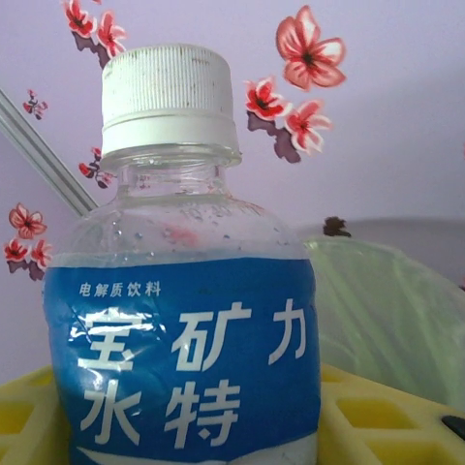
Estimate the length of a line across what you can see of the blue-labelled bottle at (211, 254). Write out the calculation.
Actual size ~ 5.0 cm
Edges: (57, 254), (306, 254)
Size in the image = 306 - 57 = 249 px
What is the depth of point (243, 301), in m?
0.063
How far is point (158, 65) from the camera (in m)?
0.081
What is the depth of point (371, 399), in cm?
7.0
